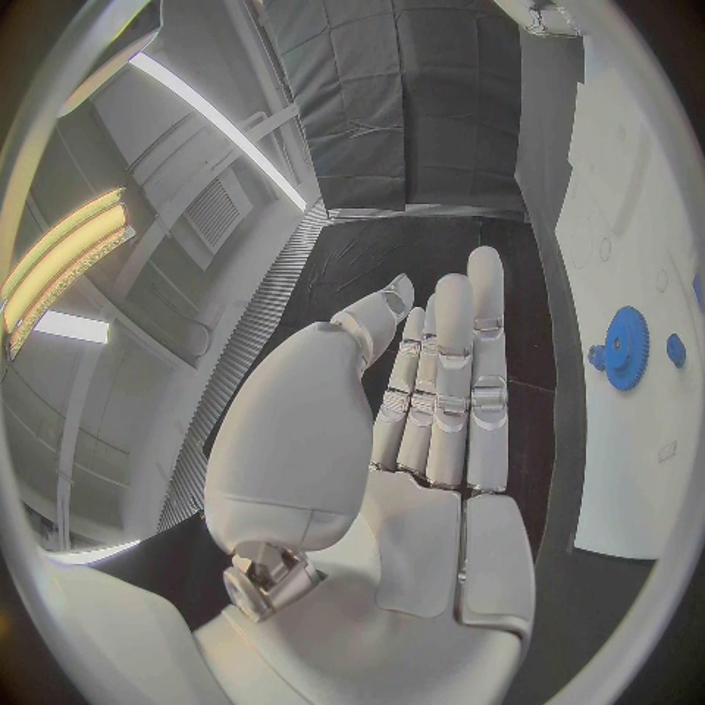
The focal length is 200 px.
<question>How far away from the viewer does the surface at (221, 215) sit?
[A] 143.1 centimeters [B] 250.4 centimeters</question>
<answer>A</answer>
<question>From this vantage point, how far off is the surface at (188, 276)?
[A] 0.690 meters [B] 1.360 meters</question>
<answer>B</answer>
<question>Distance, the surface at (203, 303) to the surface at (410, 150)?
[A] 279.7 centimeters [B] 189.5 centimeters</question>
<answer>B</answer>
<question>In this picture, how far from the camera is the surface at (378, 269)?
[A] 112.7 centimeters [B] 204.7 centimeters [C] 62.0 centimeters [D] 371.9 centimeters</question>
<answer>A</answer>
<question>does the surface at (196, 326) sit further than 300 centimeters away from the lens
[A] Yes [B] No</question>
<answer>B</answer>
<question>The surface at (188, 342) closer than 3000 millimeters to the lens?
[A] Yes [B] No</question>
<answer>A</answer>
